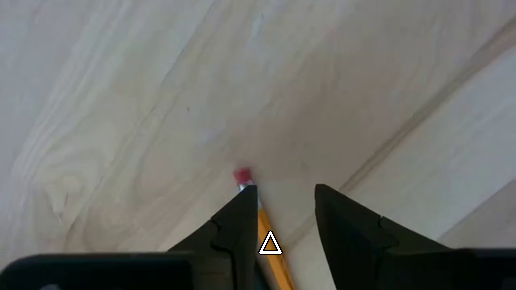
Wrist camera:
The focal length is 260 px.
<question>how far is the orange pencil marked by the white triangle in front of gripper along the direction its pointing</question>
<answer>0.3 in.</answer>
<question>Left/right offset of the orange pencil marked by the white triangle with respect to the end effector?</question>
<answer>0.2 in to the left.</answer>
